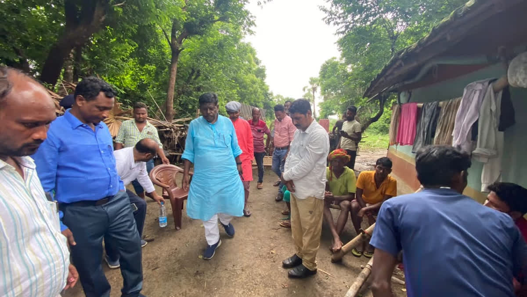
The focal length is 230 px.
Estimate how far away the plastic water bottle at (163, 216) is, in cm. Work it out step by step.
Endpoints: (161, 202), (163, 227)
Actual span ~ 38.8 cm
Span in the image = sqrt((163 - 161)**2 + (227 - 202)**2) = 25 px
Depth = focal length * actual span / span in the image = 230 * 38.8 / 25 = 357.0 cm
